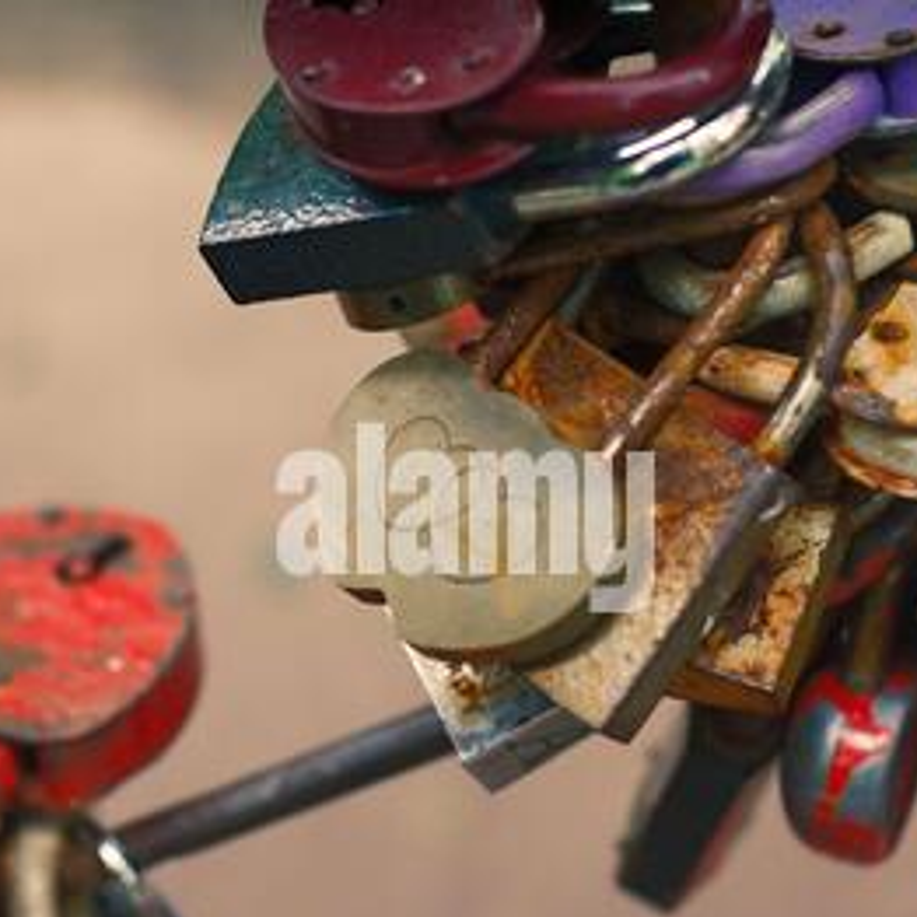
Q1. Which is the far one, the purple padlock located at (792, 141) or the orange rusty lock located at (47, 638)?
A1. the orange rusty lock

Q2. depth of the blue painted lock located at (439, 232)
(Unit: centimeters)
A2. approximately 62.9 centimeters

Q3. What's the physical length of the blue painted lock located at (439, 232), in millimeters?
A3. approximately 83 millimeters

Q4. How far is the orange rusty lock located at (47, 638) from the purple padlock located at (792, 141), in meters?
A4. approximately 0.208 meters

